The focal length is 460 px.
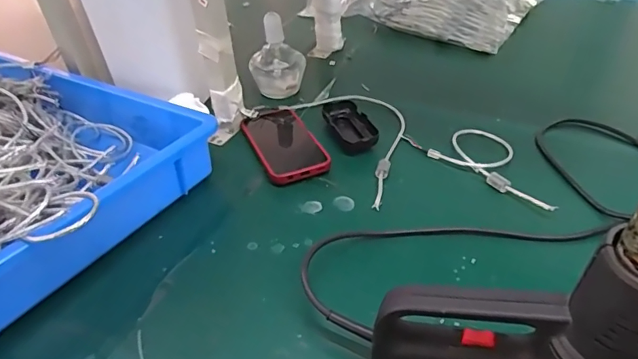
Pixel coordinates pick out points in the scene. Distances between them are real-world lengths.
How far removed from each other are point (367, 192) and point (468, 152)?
15.3cm

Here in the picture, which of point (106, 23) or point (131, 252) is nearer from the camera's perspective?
point (131, 252)

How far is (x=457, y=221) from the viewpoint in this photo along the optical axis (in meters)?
0.527

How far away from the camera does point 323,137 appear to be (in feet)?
2.230

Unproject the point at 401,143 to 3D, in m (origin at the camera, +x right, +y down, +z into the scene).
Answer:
(0.114, -0.050, 0.636)

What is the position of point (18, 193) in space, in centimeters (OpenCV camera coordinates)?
(-30.0, 1.4, 46.0)

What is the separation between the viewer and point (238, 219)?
53.8cm

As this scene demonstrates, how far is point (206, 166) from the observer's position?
0.569 meters

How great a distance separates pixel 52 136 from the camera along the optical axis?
0.575 m

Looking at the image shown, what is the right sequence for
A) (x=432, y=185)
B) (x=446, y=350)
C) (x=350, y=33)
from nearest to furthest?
(x=446, y=350)
(x=432, y=185)
(x=350, y=33)

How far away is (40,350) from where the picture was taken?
43.0 centimetres

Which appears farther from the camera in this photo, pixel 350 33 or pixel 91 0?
pixel 350 33

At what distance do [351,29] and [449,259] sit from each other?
1.998 feet

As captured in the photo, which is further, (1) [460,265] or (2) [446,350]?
(1) [460,265]

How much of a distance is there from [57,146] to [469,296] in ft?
1.690

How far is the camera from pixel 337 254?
47.6 centimetres

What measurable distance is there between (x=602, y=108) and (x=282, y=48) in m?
1.898

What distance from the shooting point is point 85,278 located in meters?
0.462

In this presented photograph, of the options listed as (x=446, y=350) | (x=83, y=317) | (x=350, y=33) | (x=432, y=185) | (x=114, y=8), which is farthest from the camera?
(x=350, y=33)

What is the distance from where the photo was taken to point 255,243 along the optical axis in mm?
504

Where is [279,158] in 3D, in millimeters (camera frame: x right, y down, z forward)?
(-70, -37, 818)

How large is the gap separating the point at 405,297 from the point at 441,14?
718 mm

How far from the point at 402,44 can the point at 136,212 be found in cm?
63.1
